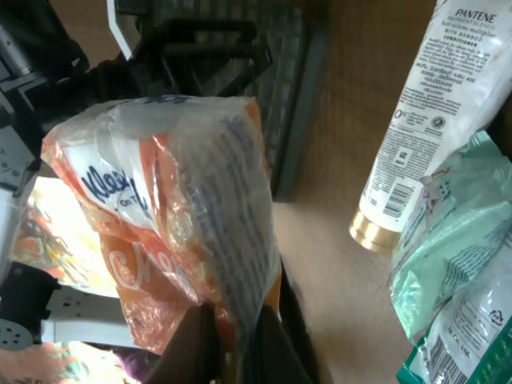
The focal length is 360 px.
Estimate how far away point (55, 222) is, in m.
2.92
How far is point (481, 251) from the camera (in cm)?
19.9
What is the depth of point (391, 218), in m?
0.27
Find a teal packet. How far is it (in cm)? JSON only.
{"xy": [459, 223], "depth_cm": 18.8}
